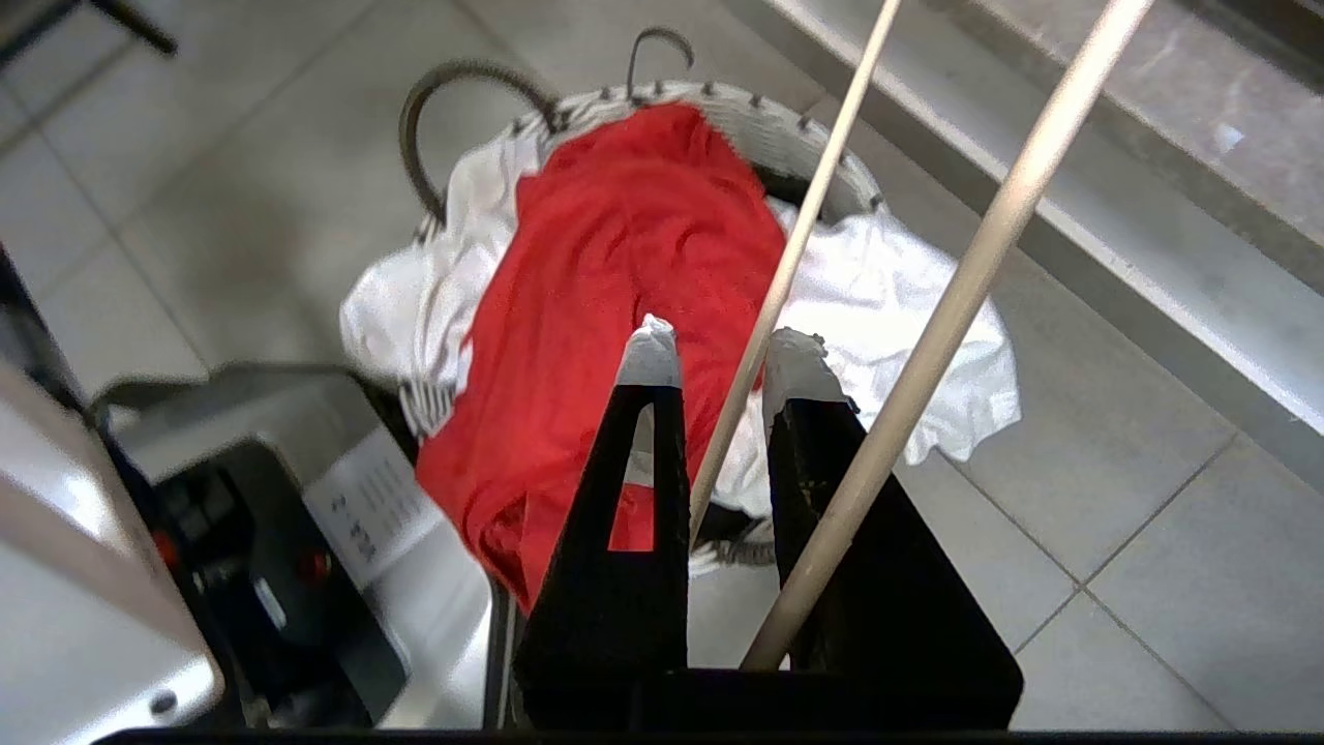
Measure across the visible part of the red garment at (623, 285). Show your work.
Actual size ≈ 37.5 cm
Opposite edges: (508, 586), (692, 108)
Size in the image = √((692 − 508)² + (586 − 108)²) = 512 px
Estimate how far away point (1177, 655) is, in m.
0.706
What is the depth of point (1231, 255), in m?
0.597
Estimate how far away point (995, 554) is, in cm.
75.1
